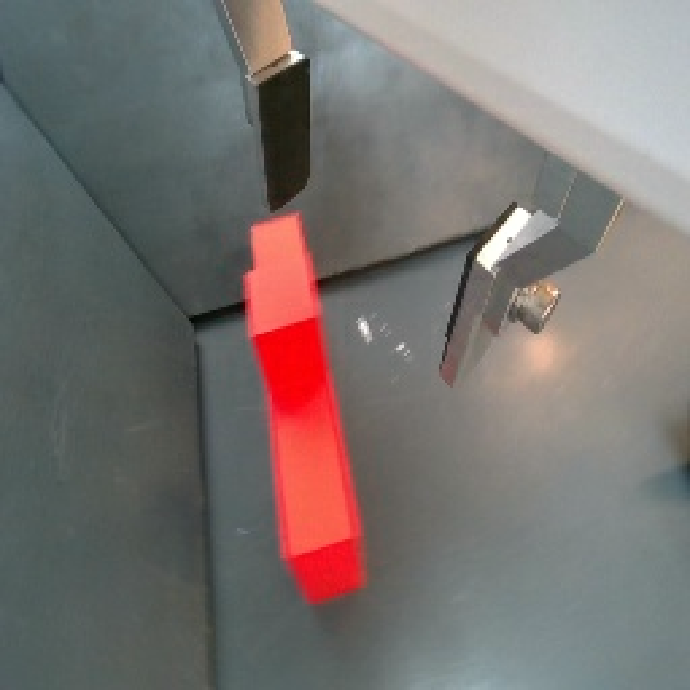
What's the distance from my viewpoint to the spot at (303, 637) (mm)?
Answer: 220
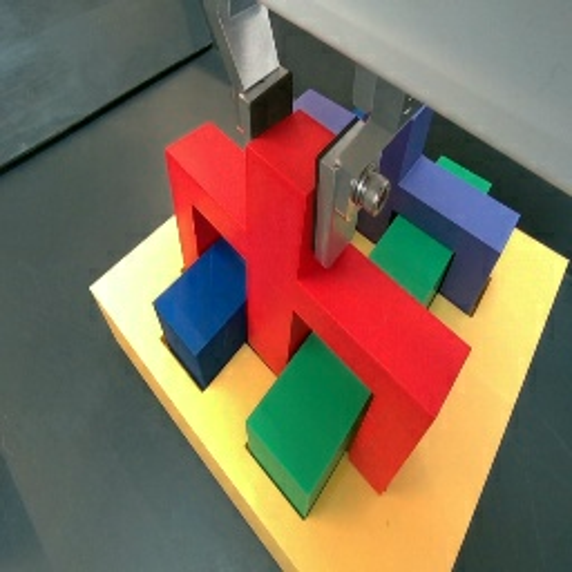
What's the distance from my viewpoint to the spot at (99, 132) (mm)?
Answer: 398
